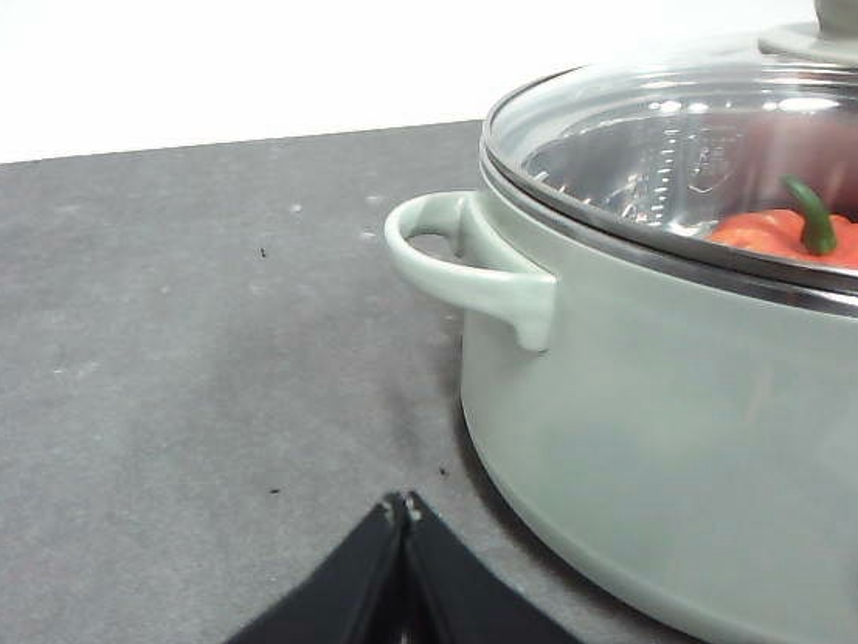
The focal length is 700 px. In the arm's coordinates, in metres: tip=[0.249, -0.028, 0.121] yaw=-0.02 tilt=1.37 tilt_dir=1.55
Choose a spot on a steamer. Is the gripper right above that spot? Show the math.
Steamer: at (669, 452)
Going straight down, the gripper lands: below the image
Error right in the image ~ 0.071 m
Error up in the image ~ 0.049 m
Image right, in the arm's axes = (cos(yaw), sin(yaw)) = (cos(-0.02), sin(-0.02)) = (1.000, -0.020)
Image up, in the arm's axes = (-sin(yaw), cos(yaw)) = (0.020, 1.000)
Move = error right * image right + error up * image up = 0.071 * (1.000, -0.020) + 0.049 * (0.020, 1.000) = (0.072, 0.048) m
Target = tip + move = (0.249, -0.028) + (0.072, 0.048) = (0.321, 0.020) m
Length of the move = sqrt(0.072**2 + 0.048**2) = 0.087 m
Lined up (within 0.02 m)? 0.087 >= 0.02, so no
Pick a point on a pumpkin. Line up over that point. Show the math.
Pumpkin: at (807, 235)
Going straight down, the gripper lands: below the image
Error right in the image ~ 0.139 m
Error up in the image ~ 0.130 m
Image right, in the arm's axes = (cos(yaw), sin(yaw)) = (cos(-0.02), sin(-0.02)) = (1.000, -0.020)
Image up, in the arm's axes = (-sin(yaw), cos(yaw)) = (0.020, 1.000)
Move = error right * image right + error up * image up = 0.139 * (1.000, -0.020) + 0.130 * (0.020, 1.000) = (0.142, 0.127) m
Target = tip + move = (0.249, -0.028) + (0.142, 0.127) = (0.391, 0.099) m
Length of the move = sqrt(0.142**2 + 0.127**2) = 0.191 m
Lined up already (within 0.02 m)? 0.191 >= 0.02, so no
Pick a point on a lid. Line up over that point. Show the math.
Lid: at (702, 140)
Going straight down, the gripper lands: below the image
Error right in the image ~ 0.138 m
Error up in the image ~ 0.230 m
Image right, in the arm's axes = (cos(yaw), sin(yaw)) = (cos(-0.02), sin(-0.02)) = (1.000, -0.020)
Image up, in the arm's axes = (-sin(yaw), cos(yaw)) = (0.020, 1.000)
Move = error right * image right + error up * image up = 0.138 * (1.000, -0.020) + 0.230 * (0.020, 1.000) = (0.143, 0.227) m
Target = tip + move = (0.249, -0.028) + (0.143, 0.227) = (0.392, 0.199) m
Length of the move = sqrt(0.143**2 + 0.227**2) = 0.268 m
Lined up already (within 0.02 m)? 0.268 >= 0.02, so no
